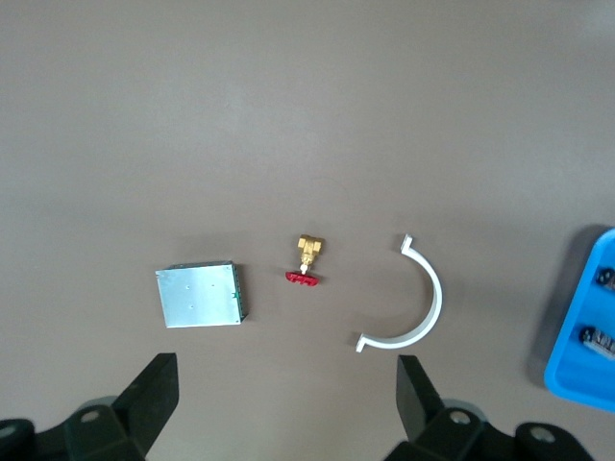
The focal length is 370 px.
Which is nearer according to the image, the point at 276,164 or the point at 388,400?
the point at 276,164

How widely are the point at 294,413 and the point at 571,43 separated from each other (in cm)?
69.9

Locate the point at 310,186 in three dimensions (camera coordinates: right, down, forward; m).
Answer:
(0.000, -0.074, 0.577)

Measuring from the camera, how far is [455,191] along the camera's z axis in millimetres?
549

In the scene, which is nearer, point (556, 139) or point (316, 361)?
point (556, 139)

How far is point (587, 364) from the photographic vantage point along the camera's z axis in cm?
56.0

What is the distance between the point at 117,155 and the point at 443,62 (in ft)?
1.727

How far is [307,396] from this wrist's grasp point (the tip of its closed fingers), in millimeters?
520

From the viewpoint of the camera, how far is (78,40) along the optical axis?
1.933ft

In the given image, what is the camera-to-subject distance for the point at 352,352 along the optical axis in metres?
0.613

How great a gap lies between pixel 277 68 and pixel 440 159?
27.8 centimetres

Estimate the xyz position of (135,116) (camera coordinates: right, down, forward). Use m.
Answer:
(-0.282, -0.190, 0.597)

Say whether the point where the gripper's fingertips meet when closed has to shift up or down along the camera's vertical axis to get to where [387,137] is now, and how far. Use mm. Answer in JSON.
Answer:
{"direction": "up", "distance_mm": 205}

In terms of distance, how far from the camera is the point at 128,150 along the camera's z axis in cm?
60.9

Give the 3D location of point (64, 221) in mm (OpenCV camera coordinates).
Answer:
(-430, -23, 646)

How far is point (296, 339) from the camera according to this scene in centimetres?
62.3

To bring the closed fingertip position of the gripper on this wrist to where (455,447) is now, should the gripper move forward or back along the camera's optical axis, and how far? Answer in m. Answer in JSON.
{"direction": "back", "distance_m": 0.073}

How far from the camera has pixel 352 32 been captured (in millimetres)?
532

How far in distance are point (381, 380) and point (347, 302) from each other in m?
0.147

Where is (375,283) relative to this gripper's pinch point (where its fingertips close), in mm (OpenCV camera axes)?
(112, 15, 425)

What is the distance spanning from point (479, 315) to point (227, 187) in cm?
44.3

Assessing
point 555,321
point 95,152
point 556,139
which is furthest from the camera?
point 95,152

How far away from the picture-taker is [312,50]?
54.4cm

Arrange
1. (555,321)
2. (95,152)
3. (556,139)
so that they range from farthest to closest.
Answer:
(95,152) > (555,321) > (556,139)

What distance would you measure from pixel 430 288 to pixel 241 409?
39.3 cm

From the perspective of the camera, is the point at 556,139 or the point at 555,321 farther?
the point at 555,321

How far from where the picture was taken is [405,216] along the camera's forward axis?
565 mm
